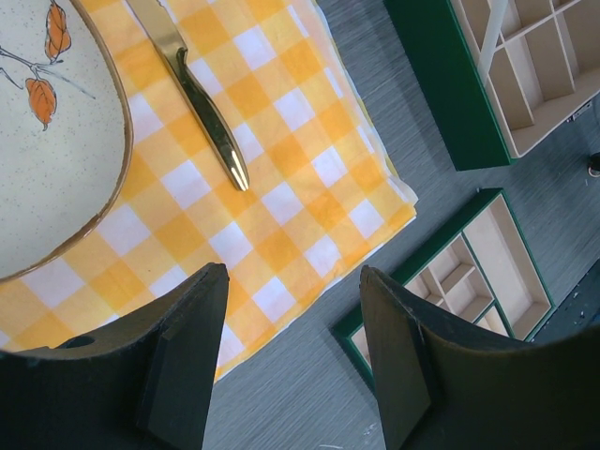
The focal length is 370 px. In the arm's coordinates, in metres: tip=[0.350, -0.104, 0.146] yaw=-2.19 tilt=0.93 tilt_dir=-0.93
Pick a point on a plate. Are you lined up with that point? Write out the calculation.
Plate: at (66, 119)
Where the gripper would land, going straight down: (228, 251)
Offset right in the image ≈ -0.099 m
Offset up in the image ≈ 0.082 m
Image right, in the arm's axes = (cos(yaw), sin(yaw)) = (cos(-2.19), sin(-2.19)) = (-0.580, -0.814)
Image up, in the arm's axes = (-sin(yaw), cos(yaw)) = (0.814, -0.580)
Move = offset right × image right + offset up × image up = -0.099 × (-0.580, -0.814) + 0.082 × (0.814, -0.580) = (0.124, 0.033) m
Target = tip + move = (0.350, -0.104) + (0.124, 0.033) = (0.474, -0.071) m
Length of the move = √(0.124² + 0.033²) = 0.128 m
Lined up (within 0.02 m)? 0.128 ≥ 0.02, so no
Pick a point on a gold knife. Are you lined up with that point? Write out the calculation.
Gold knife: at (151, 13)
Where the gripper would land, going straight down: (228, 251)
Offset right in the image ≈ -0.052 m
Offset up in the image ≈ 0.158 m
Image right, in the arm's axes = (cos(yaw), sin(yaw)) = (cos(-2.19), sin(-2.19)) = (-0.580, -0.814)
Image up, in the arm's axes = (-sin(yaw), cos(yaw)) = (0.814, -0.580)
Move = offset right × image right + offset up × image up = -0.052 × (-0.580, -0.814) + 0.158 × (0.814, -0.580) = (0.159, -0.049) m
Target = tip + move = (0.350, -0.104) + (0.159, -0.049) = (0.509, -0.153) m
Length of the move = √(0.159² + (-0.049)²) = 0.166 m
Lined up (within 0.02 m)? 0.166 ≥ 0.02, so no
